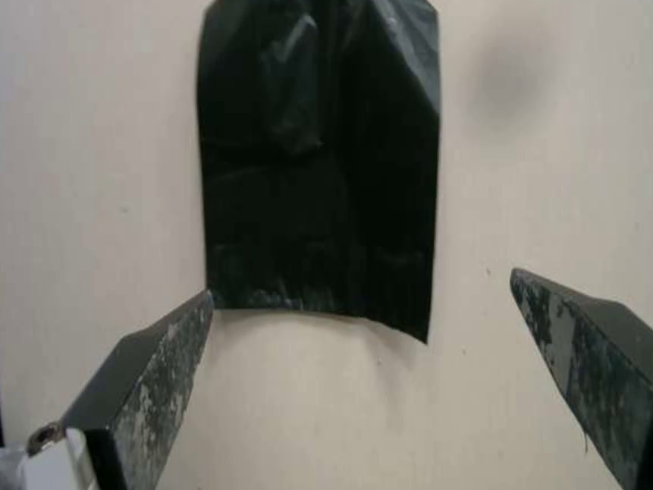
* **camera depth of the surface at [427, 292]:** 40.9cm
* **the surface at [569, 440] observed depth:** 44.3cm
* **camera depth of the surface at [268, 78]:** 43.7cm
